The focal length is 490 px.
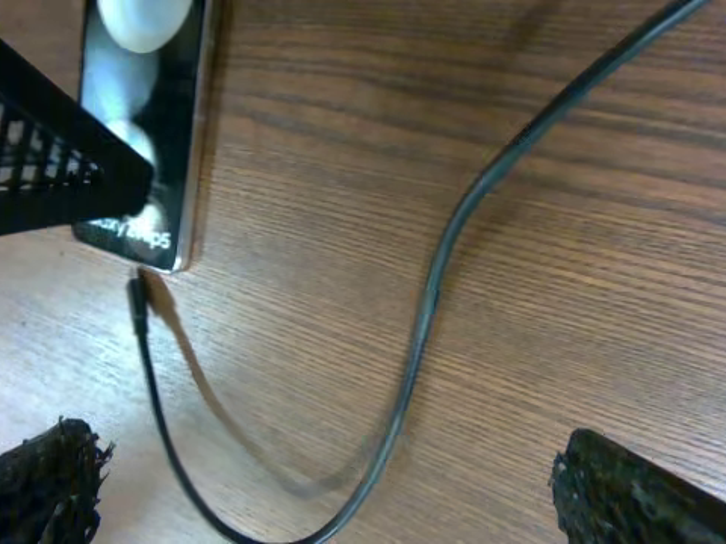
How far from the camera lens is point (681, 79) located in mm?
135

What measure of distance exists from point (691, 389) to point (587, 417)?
0.094 feet

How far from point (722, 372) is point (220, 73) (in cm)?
19.6

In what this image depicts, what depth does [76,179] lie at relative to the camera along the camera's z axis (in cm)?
12.6

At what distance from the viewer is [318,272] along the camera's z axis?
0.606 feet

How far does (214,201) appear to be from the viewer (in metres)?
0.200

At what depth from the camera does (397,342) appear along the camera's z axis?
0.575 ft

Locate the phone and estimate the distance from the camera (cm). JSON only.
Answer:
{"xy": [164, 182], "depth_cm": 20.1}

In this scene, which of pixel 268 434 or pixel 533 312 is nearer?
pixel 533 312

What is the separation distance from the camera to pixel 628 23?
0.138 meters

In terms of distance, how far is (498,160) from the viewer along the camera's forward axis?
154mm

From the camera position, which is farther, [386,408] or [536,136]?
[386,408]

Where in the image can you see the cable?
(431, 304)

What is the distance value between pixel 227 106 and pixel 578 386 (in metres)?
0.161

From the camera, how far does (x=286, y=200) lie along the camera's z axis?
0.187 meters

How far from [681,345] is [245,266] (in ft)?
0.490

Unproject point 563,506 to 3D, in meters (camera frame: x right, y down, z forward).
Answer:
(0.040, 0.047, 0.100)

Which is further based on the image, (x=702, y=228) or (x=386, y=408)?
(x=386, y=408)

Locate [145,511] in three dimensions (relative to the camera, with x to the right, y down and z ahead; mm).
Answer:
(-109, 121, 240)
